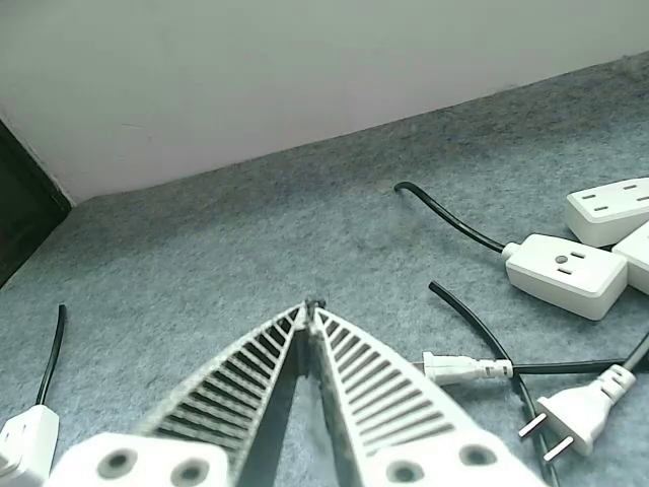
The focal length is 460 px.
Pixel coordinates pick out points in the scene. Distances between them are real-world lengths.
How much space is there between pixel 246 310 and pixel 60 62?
0.341 metres

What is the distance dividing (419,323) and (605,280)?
0.092m

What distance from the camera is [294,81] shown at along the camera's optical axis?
0.438m

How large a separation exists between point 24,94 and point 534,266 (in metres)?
0.525

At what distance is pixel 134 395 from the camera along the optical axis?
29.2cm

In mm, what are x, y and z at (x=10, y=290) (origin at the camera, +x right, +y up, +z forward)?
(-325, -49, 475)

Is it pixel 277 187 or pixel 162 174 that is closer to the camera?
pixel 277 187

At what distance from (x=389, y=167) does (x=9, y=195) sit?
17.10 inches

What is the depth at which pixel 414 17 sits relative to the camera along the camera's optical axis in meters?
0.386

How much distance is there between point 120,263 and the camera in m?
0.432

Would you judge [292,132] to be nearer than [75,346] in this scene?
No

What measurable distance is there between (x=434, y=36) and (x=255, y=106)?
18.1cm

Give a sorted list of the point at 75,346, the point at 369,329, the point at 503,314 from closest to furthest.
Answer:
the point at 503,314 < the point at 369,329 < the point at 75,346

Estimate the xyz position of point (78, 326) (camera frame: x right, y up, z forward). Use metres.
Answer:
(-0.201, -0.068, 0.376)

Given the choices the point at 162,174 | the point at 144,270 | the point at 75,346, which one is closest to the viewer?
the point at 75,346

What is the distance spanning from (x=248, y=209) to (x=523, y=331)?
0.267m

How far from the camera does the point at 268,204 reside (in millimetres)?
414

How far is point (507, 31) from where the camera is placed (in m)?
0.384

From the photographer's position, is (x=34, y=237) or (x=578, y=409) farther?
(x=34, y=237)

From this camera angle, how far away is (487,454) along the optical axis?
2.99 inches

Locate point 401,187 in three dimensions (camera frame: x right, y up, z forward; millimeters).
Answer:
(57, 42, 340)

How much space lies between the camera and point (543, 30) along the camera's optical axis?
0.380 m

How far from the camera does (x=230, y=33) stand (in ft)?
1.364
